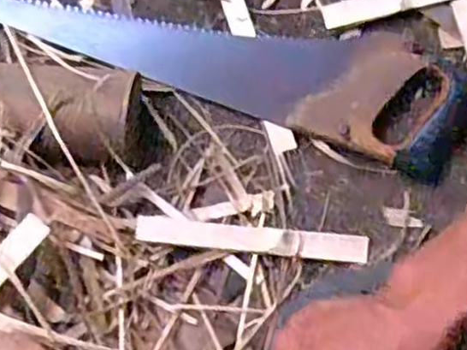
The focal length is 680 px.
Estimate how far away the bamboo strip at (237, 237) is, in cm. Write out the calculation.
Endpoints: (135, 228), (368, 252)
Real span ≈ 20.8 cm
Span in the image = √((368 − 135)² + (252 − 228)²) = 234 px
Depth = focal length × real span / span in the image = 680 × 20.8 / 234 = 60.4 cm
